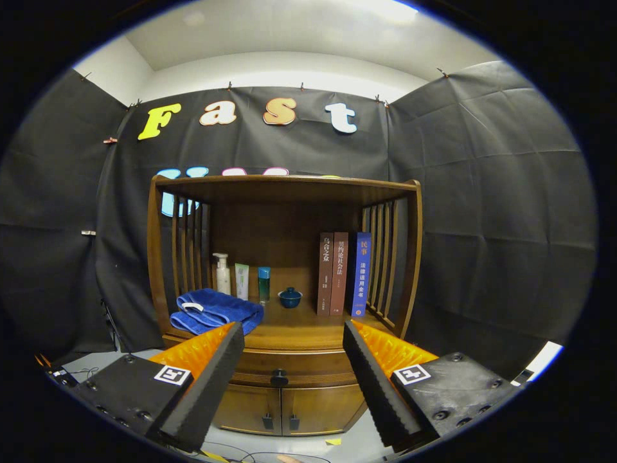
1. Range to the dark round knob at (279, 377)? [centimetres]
33.9 cm.
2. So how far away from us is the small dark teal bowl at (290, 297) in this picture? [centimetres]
58.6 cm.
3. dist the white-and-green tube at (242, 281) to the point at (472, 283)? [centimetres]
87.0 cm.
